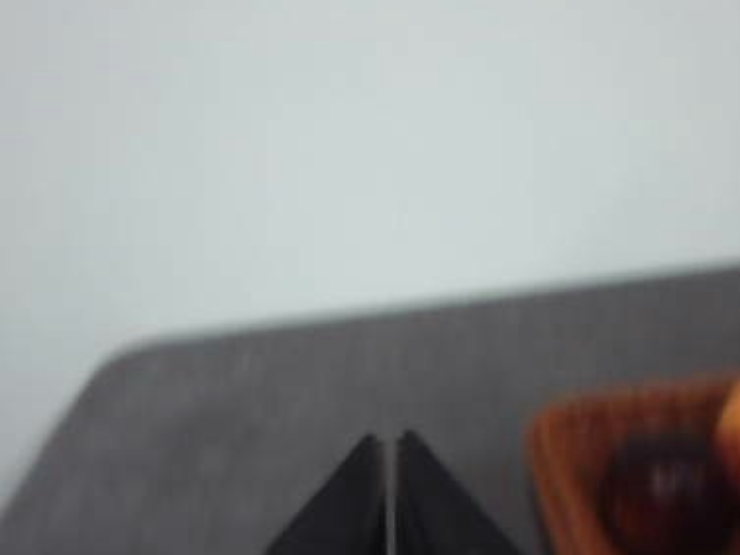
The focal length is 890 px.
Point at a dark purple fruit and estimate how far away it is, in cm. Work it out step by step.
Position in the image: (666, 508)
Edges: (599, 497), (731, 497)
Size in pixels = 731 - 599 = 132 px
Actual size: about 5.9 cm
Depth = focal length * actual size / size in pixels = 890 * 5.9 / 132 = 39.8 cm
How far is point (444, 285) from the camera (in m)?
0.78
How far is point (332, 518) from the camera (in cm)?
9.7
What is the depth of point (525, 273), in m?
0.78
